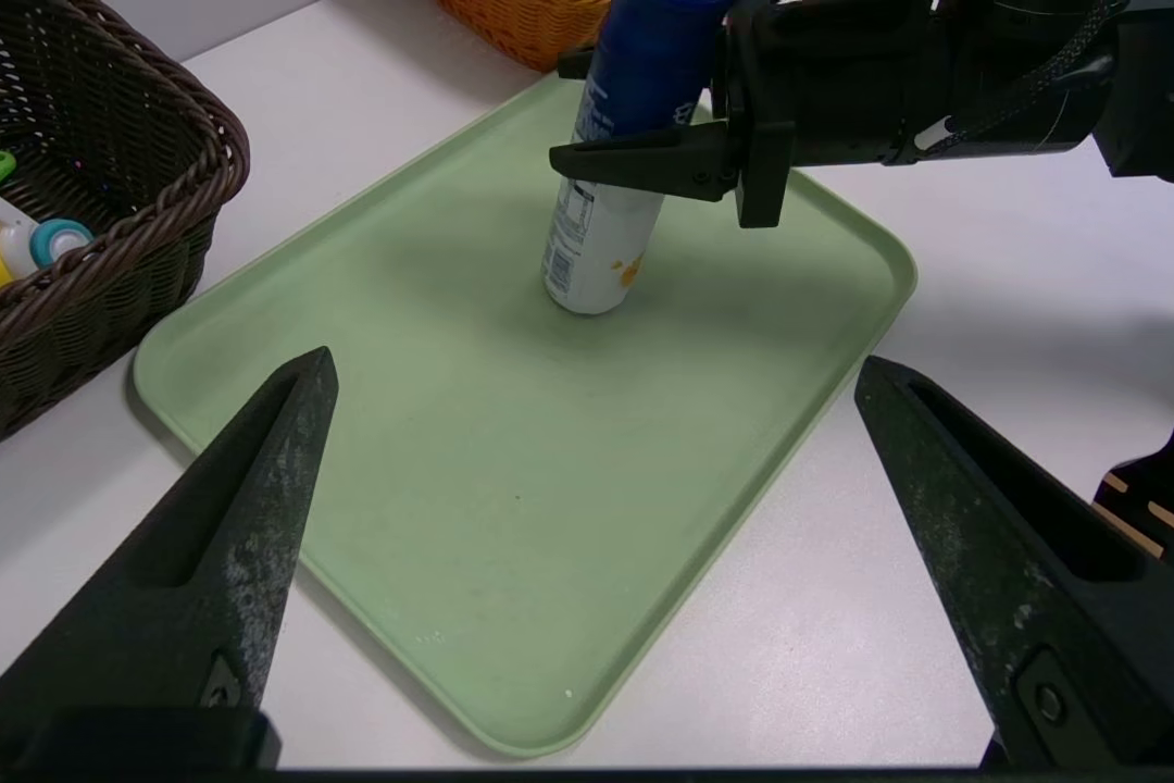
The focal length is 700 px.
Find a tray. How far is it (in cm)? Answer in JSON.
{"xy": [563, 444], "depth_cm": 34.7}
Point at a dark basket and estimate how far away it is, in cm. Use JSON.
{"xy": [26, 77], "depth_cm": 33.9}
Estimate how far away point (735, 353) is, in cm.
38.9
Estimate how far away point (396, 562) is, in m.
0.31
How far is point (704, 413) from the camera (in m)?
0.37
